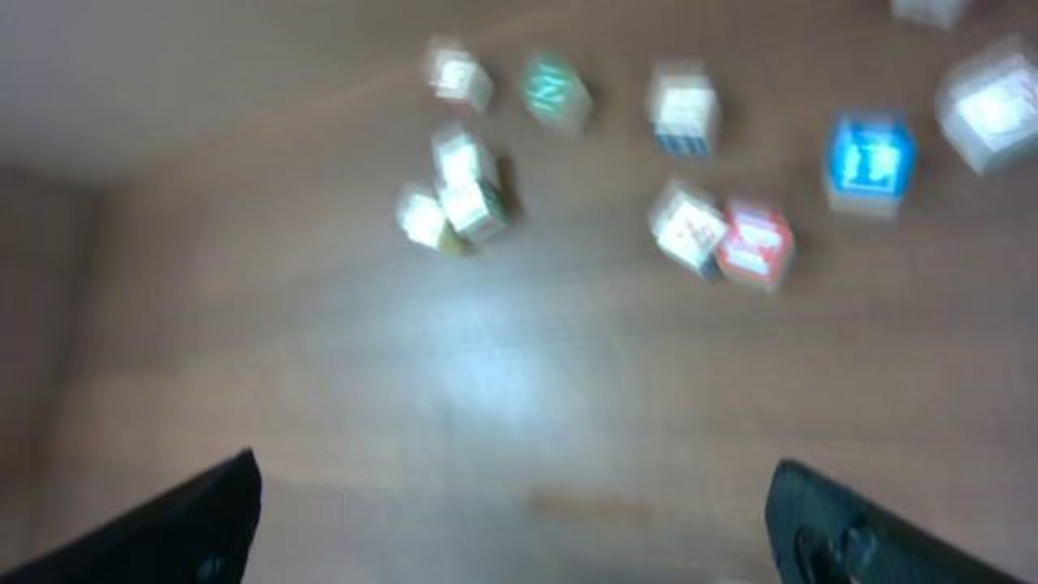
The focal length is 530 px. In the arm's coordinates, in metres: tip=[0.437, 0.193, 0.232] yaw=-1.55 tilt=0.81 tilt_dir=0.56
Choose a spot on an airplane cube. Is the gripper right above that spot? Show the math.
Airplane cube: at (870, 169)
Where the gripper would land: (713, 440)
Gap right in the picture ≈ 0.092 m
Gap up in the picture ≈ 0.136 m
Picture right, in the arm's axes = (cos(yaw), sin(yaw)) = (cos(-1.55), sin(-1.55)) = (0.021, -1.000)
Picture up, in the arm's axes = (-sin(yaw), cos(yaw)) = (1.000, 0.021)
Move = gap right × picture right + gap up × picture up = 0.092 × (0.021, -1.000) + 0.136 × (1.000, 0.021) = (0.138, -0.089) m
New position = tip + move = (0.437, 0.193) + (0.138, -0.089) = (0.575, 0.104) m
Length of the move = √(0.138² + (-0.089)²) = 0.164 m
Lined up (within 0.02 m)? 0.164 ≥ 0.02, so no
